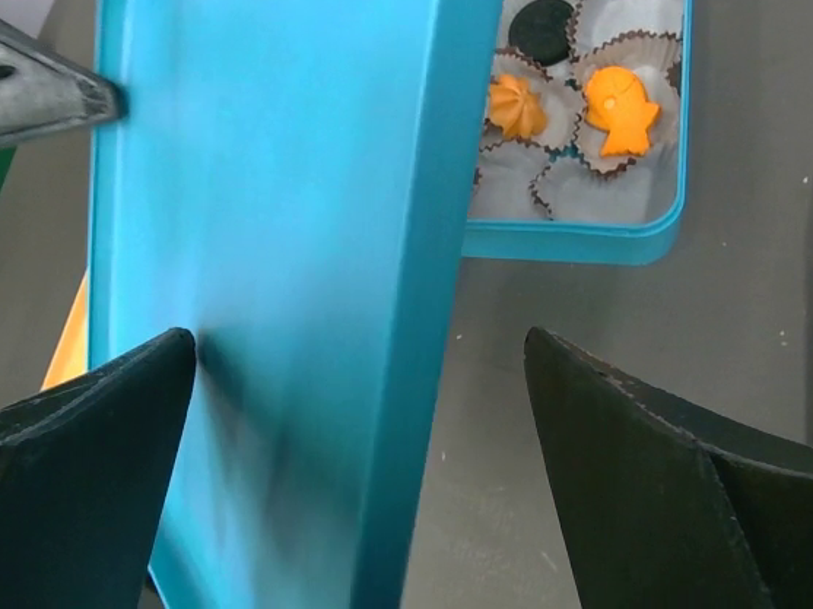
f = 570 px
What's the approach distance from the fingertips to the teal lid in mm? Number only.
25
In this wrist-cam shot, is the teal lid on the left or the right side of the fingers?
left
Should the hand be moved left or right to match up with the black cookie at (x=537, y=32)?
right
